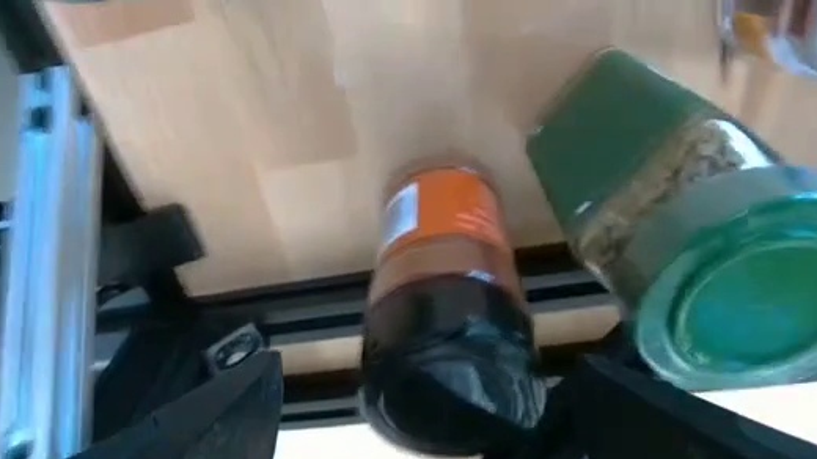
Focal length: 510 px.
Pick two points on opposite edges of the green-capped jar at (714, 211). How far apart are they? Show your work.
True size: about 5.1 cm
Opposite edges: (635, 337), (759, 142)
Apparent size = sqrt((759 - 635)^2 + (337 - 142)^2) = 231 px
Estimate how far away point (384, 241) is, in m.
0.176
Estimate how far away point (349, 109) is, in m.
0.185
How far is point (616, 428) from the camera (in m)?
0.088
